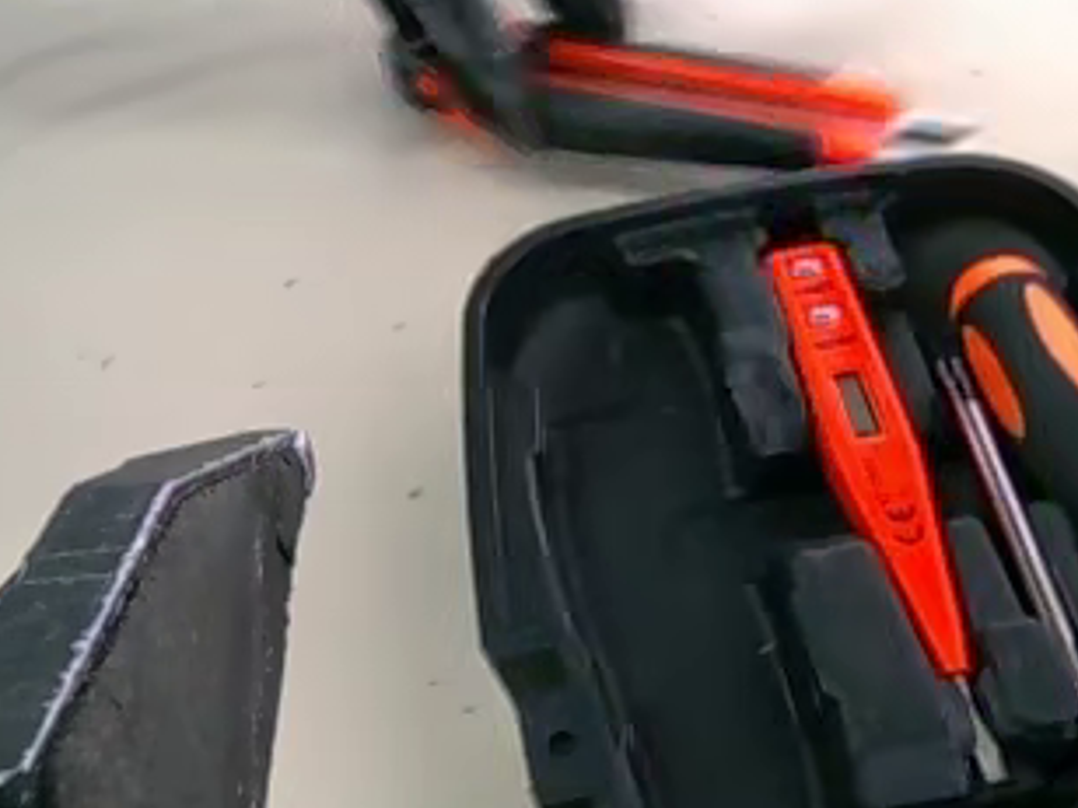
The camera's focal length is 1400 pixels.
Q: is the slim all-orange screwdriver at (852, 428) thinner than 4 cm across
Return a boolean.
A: True
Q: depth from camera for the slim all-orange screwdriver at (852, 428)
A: 10.6 in.
